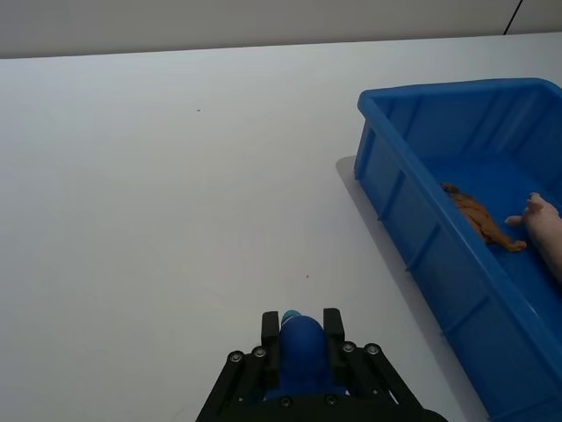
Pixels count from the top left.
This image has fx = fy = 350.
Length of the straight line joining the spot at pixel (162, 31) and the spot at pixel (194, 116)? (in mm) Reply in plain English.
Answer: The straight-line distance between the spot at pixel (162, 31) and the spot at pixel (194, 116) is 159 millimetres.
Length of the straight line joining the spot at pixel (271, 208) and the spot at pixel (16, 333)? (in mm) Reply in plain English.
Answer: The straight-line distance between the spot at pixel (271, 208) and the spot at pixel (16, 333) is 171 millimetres.
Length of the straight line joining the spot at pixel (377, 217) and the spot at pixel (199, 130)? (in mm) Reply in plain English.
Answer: The straight-line distance between the spot at pixel (377, 217) and the spot at pixel (199, 130) is 172 millimetres.
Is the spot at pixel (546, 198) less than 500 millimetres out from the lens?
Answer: Yes
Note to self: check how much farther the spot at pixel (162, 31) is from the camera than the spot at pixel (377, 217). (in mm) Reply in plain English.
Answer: Compared with the spot at pixel (377, 217), the spot at pixel (162, 31) is farther from the lens by 136 millimetres.
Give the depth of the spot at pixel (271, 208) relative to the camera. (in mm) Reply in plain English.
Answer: The estimated depth of the spot at pixel (271, 208) from the camera is 264 millimetres.
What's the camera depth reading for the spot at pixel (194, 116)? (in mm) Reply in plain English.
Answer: The range from the camera to the spot at pixel (194, 116) is 324 millimetres.
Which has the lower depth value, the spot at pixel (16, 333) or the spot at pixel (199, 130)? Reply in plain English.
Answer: Weighing the spot at pixel (16, 333) against the spot at pixel (199, 130) for camera distance, the nearer is the spot at pixel (16, 333).
